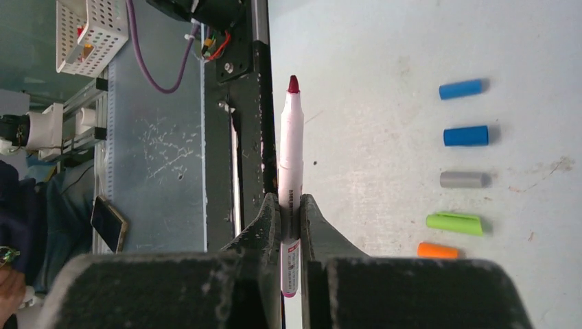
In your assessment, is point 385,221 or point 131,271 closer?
point 131,271

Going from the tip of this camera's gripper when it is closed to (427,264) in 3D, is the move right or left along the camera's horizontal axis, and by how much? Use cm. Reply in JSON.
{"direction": "right", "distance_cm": 1.6}

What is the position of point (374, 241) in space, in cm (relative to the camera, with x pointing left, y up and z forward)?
(-7.9, -7.5, 28.8)

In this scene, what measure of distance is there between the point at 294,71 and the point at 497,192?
249 mm

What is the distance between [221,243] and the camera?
1.371ft

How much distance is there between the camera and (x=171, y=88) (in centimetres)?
51.5

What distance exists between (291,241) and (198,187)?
364 mm

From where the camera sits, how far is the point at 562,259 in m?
0.20

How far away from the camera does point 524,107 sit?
223 mm

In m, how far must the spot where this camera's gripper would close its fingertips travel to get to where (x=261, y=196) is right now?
0.24

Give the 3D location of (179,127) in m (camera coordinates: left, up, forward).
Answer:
(0.196, 0.065, 0.508)

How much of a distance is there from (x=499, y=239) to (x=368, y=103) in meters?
0.17

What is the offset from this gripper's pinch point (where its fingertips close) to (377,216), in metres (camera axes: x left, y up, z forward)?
(-0.082, -0.033, 0.139)

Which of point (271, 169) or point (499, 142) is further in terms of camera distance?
point (271, 169)

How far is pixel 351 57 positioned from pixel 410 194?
0.16 metres

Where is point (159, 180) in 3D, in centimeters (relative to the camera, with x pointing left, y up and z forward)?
(24.4, -2.9, 53.7)

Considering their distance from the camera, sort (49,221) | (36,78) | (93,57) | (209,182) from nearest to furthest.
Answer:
(209,182) < (93,57) < (49,221) < (36,78)

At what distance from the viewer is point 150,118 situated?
0.57 m

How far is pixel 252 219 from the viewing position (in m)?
0.39

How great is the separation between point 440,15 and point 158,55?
0.51 metres

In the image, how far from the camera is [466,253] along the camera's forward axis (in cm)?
24.0

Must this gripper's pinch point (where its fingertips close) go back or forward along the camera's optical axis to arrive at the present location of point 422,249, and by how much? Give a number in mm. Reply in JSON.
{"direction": "forward", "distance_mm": 105}

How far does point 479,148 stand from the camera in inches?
9.41

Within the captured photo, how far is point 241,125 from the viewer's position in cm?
41.2

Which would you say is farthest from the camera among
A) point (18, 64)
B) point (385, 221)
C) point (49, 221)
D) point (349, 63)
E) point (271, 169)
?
point (18, 64)

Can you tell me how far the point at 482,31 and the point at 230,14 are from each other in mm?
308

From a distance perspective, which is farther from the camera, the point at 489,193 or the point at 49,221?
the point at 49,221
